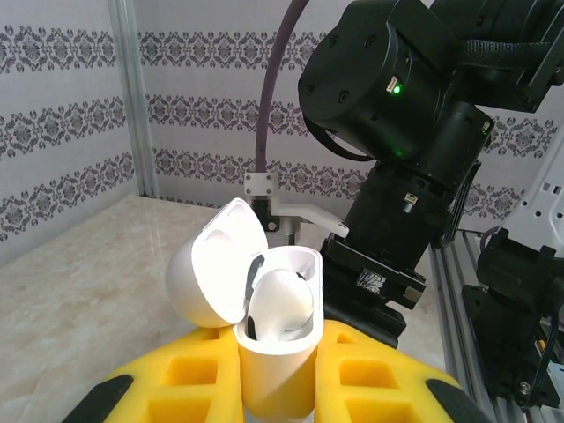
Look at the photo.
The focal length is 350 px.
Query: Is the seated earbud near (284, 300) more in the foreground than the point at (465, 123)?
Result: Yes
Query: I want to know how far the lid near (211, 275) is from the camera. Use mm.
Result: 78 millimetres
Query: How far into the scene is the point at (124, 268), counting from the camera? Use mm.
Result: 591 millimetres
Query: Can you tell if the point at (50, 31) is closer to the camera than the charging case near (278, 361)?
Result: No
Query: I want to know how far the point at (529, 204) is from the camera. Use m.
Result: 0.381 metres
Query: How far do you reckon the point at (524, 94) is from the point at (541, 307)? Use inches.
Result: 11.9 inches
